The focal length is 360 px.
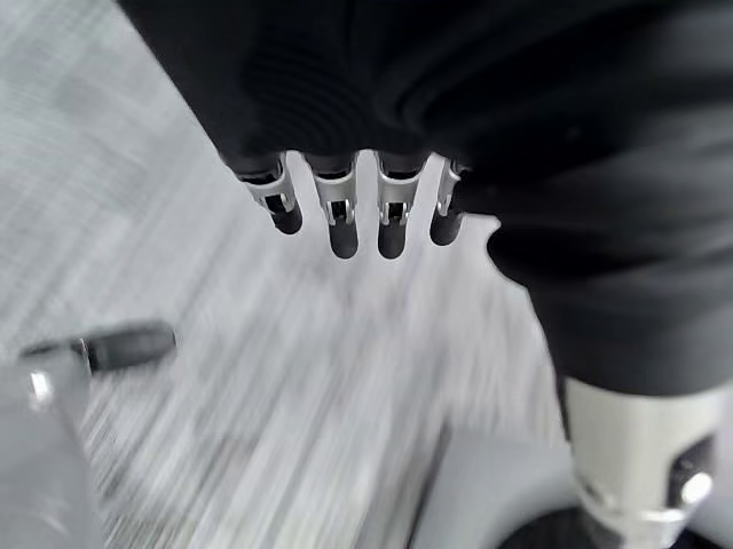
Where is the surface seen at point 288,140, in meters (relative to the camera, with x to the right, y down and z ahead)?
(-0.021, -0.037, 0.086)

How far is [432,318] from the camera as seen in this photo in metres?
0.80

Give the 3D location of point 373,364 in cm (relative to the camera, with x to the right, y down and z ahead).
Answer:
(-0.2, 13.9, 71.7)

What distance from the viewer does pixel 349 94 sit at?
0.07 meters

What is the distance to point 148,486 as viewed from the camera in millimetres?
517

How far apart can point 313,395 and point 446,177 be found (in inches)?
22.92

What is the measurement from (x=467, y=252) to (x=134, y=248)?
0.67 meters

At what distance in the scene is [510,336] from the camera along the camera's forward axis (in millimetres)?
956

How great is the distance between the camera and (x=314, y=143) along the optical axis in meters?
0.09

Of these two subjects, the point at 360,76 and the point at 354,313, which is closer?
the point at 360,76

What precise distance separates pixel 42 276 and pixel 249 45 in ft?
1.85

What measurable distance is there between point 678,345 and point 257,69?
8.2 cm

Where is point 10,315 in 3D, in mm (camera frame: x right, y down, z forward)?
(-445, 25, 436)

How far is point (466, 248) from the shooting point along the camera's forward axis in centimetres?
86.1

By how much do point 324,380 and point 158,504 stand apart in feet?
0.99

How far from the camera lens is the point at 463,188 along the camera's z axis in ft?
0.23

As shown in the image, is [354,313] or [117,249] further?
[354,313]

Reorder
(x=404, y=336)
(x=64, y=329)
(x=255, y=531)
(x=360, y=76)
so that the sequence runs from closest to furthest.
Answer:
(x=360, y=76)
(x=64, y=329)
(x=255, y=531)
(x=404, y=336)

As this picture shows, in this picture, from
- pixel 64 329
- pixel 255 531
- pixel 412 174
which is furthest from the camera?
pixel 255 531

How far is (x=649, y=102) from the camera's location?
1.60 inches

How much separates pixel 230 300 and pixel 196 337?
7.6 centimetres

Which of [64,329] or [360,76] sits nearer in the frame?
[360,76]

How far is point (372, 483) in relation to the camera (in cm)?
71.2
